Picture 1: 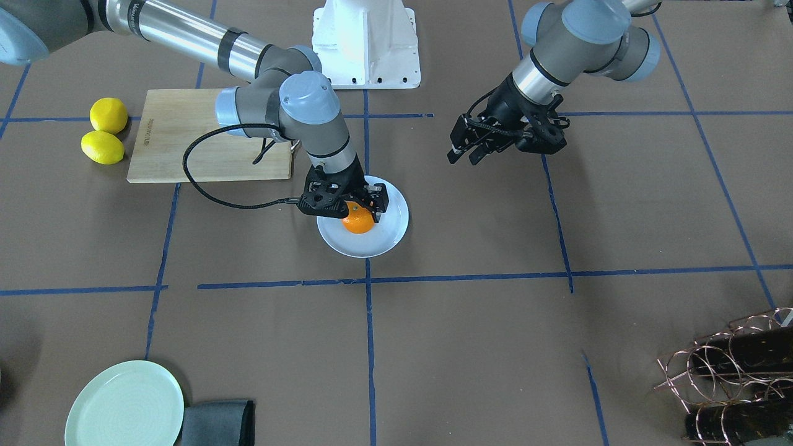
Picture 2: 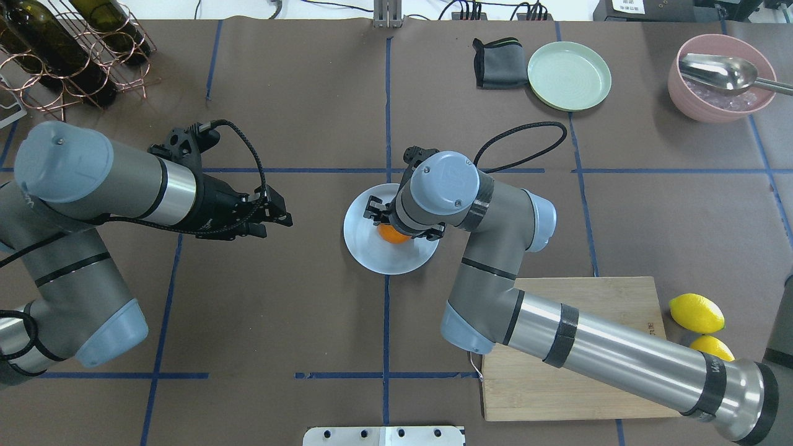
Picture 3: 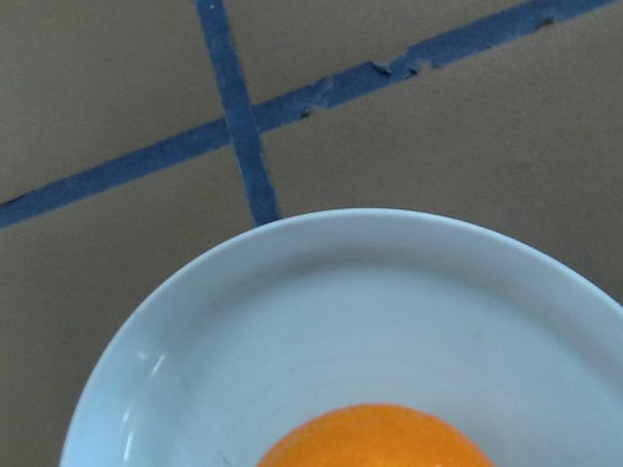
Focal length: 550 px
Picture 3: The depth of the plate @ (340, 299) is 0.16 meters.
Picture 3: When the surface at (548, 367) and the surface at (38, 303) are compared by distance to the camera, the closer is the surface at (548, 367).
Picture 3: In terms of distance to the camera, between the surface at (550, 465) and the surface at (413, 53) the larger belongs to the surface at (413, 53).
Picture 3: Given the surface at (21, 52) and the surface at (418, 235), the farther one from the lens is the surface at (21, 52).
